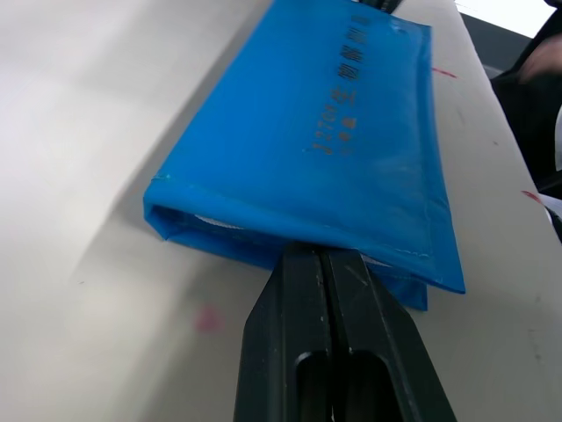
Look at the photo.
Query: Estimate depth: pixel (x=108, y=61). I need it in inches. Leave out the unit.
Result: 5.5
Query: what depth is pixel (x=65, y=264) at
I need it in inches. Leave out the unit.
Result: 3.5
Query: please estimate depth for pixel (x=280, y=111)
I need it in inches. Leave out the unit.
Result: 4.5
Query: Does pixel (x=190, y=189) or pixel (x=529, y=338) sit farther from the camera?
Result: pixel (x=529, y=338)
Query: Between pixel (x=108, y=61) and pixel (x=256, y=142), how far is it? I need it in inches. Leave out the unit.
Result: 3.3
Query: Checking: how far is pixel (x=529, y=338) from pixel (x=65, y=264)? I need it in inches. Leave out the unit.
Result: 5.5
